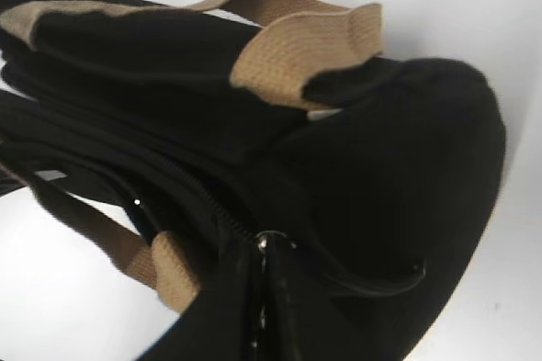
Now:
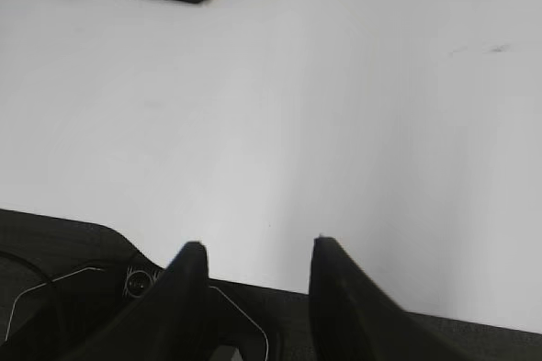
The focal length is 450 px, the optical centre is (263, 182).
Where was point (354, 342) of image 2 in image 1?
on the gripper
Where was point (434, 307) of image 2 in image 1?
out of view
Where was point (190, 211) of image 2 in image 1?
out of view
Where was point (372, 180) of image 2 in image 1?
out of view
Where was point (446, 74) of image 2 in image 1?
out of view
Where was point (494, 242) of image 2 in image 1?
out of view
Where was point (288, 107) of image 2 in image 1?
out of view
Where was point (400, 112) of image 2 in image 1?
out of view
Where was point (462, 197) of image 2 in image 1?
out of view
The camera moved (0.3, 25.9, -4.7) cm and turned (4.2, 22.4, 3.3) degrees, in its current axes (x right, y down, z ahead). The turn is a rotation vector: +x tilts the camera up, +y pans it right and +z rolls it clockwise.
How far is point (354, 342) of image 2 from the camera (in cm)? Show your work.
Same point in image 1: it moves with the camera, so can't triangulate
Estimated depth ≈ 8.0 cm
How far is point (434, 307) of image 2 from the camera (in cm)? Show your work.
Same point in image 1: out of view, so can't triangulate
Estimated depth ≈ 28.4 cm
